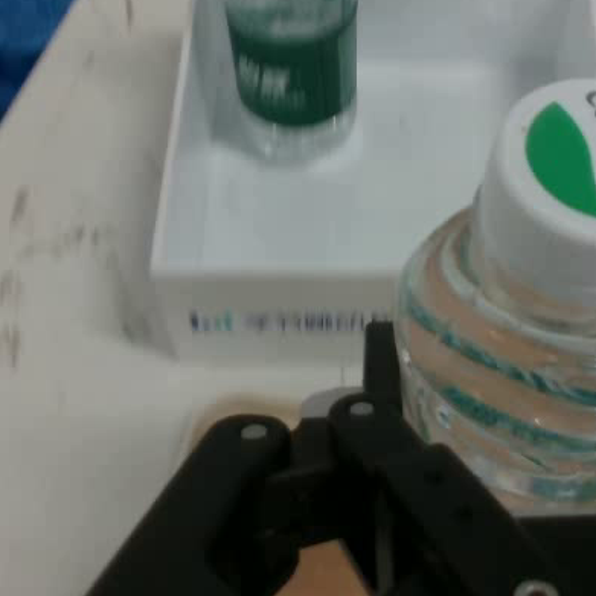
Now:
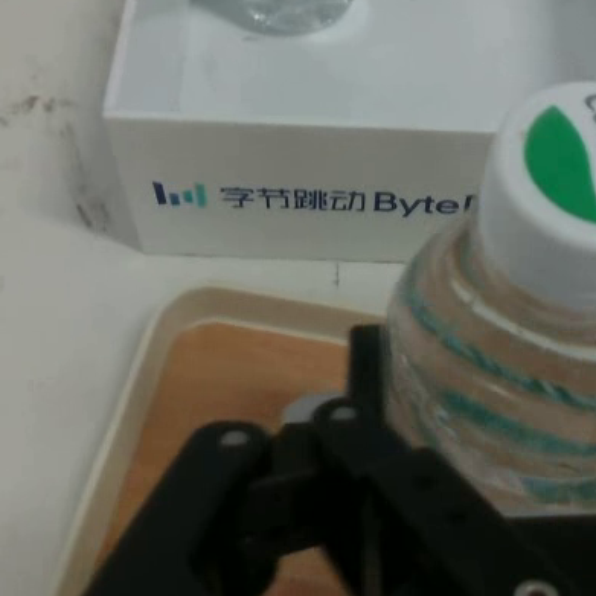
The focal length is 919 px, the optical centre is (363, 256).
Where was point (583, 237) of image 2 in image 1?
moved
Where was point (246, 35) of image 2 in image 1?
[259, 165]
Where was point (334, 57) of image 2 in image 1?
[335, 182]
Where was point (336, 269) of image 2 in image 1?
[341, 372]
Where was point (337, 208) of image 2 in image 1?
[340, 326]
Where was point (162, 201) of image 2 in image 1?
[196, 327]
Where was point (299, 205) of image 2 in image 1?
[309, 325]
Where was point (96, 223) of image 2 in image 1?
[139, 335]
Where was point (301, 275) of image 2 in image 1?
[312, 378]
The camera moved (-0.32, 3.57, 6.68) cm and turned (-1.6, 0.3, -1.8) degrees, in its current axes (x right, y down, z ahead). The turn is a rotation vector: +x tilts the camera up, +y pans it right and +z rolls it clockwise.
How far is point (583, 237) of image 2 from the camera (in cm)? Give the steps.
In image 1: it moved, so can't triangulate
Depth by eye ≈ 13.0 cm
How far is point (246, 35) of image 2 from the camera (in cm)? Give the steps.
In image 1: (259, 165)
Lens distortion: small
Without the rotation = (259, 165) rotated by (1.6, -0.3, 1.8) degrees = (257, 136)
Shift in y = 136 − 35 = 101 px
Pixels from centre = 136 − 256 = -120 px
Depth = (focal length × move down − pixels from centre × move ahead) / shift = (919 × 3.57 − (-120) × 6.68) / 101 = (3280.83 − (-801.6)) / 101 = 4082.43 / 101 = 40.4 cm
